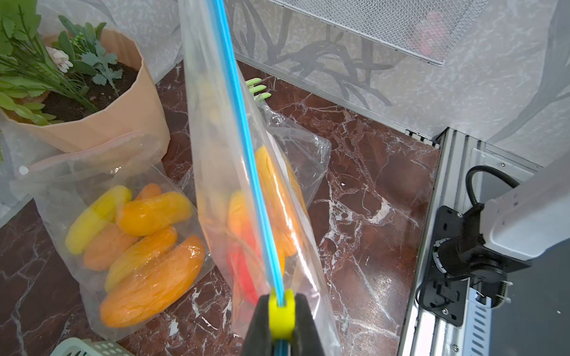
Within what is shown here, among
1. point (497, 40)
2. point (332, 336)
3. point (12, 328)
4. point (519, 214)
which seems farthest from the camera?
point (497, 40)

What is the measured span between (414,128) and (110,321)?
741 mm

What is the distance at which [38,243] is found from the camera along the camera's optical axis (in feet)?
1.336

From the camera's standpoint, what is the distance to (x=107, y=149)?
35.5 cm

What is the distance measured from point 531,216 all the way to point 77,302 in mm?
634

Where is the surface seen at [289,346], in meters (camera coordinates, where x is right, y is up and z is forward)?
(0.002, -0.053, 0.077)

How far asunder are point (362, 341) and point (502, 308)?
26.3 centimetres

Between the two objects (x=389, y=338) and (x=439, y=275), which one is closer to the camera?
(x=389, y=338)

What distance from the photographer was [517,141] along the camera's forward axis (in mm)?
528

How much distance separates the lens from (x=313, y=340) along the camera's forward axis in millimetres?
69

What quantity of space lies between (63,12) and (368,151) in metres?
0.640

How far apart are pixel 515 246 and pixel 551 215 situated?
0.068 metres

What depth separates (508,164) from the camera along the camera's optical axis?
21.32 inches

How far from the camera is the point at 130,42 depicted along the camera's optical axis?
0.383 meters

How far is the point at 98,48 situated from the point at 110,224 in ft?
0.854

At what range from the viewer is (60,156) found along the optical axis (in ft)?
1.208

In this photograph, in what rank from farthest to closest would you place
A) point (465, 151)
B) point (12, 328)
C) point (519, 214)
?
point (465, 151) > point (12, 328) > point (519, 214)

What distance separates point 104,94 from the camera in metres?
0.405

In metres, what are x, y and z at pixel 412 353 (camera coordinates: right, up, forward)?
(0.206, -0.265, 0.371)

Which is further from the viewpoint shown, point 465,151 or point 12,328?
point 465,151

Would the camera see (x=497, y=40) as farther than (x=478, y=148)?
No

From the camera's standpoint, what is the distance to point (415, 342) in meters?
0.378

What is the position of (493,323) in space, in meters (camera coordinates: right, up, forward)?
(0.358, -0.235, 0.394)
